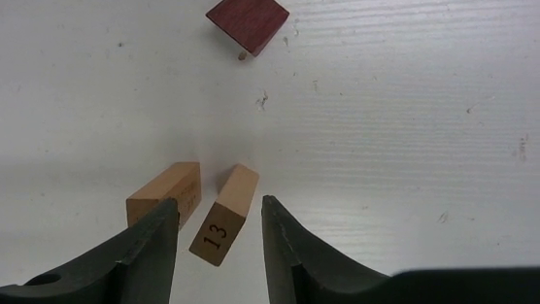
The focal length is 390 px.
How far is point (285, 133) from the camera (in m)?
0.216
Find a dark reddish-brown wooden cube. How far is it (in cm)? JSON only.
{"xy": [247, 15], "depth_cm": 19.1}
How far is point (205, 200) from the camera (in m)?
0.230
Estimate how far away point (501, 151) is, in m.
0.202
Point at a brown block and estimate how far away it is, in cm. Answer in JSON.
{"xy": [225, 219], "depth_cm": 15.1}
